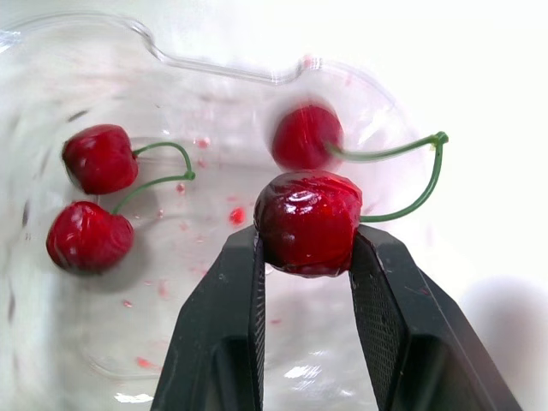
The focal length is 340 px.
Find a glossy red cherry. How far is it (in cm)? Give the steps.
Position in the image: (306, 210)
Edges: (299, 274), (312, 171)
Size in pixels = sqrt((312 - 299)^2 + (274 - 171)^2) = 104 px
Real size: about 2.8 cm
Distance from the camera = focal length * real size / size in pixels = 340 * 2.8 / 104 = 9.2 cm
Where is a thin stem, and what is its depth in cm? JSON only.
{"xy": [128, 197], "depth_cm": 16.6}
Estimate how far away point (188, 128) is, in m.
0.177
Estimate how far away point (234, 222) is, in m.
0.182
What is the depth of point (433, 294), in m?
0.064
